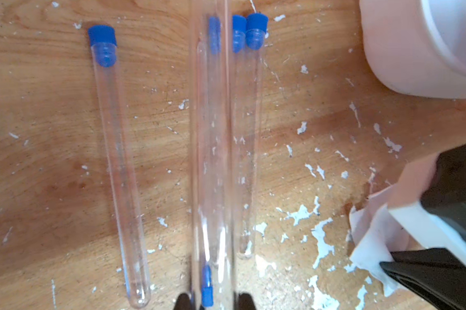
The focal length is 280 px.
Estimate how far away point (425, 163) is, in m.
0.144
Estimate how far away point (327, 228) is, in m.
0.213
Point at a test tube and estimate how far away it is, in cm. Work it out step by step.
Pixel: (100, 33)
Edges: (100, 25), (142, 307)
Size in the image = √((142 - 100)² + (307 - 25)²) = 285 px
Physical size ≈ 16.5 cm
Depth = focal length × physical size / size in the image = 280 × 16.5 / 285 = 16.2 cm
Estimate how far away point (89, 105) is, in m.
0.176
